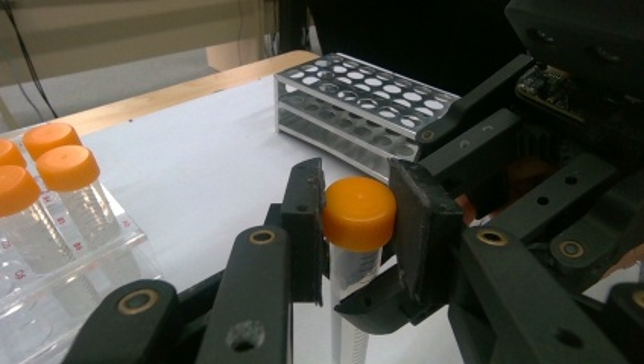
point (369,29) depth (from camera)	1.271 meters
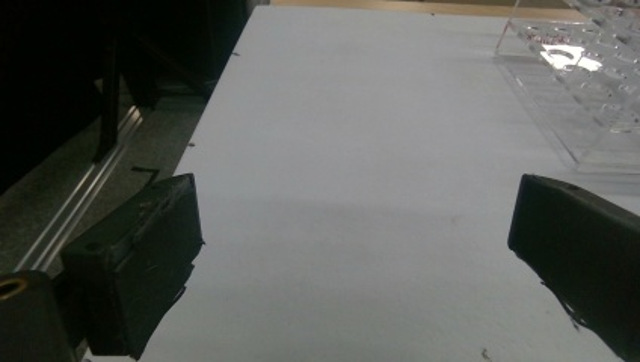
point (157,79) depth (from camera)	1.300 meters
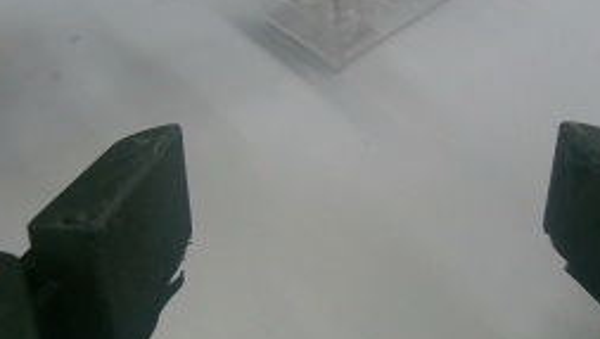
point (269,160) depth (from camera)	0.281 meters
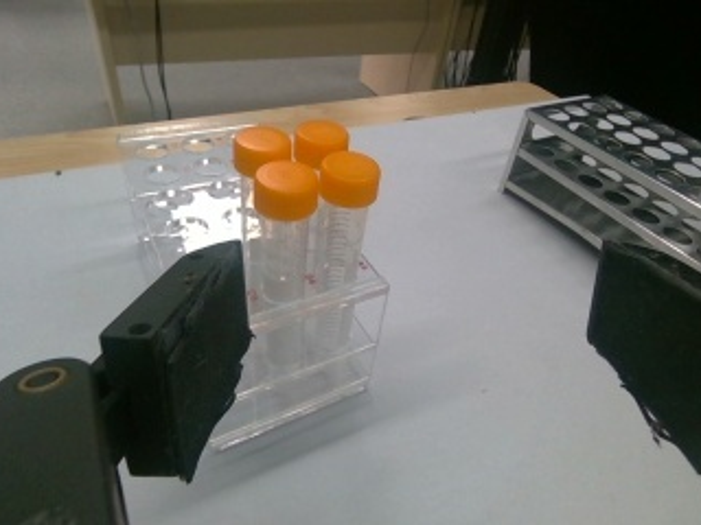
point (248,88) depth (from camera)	2.129 meters
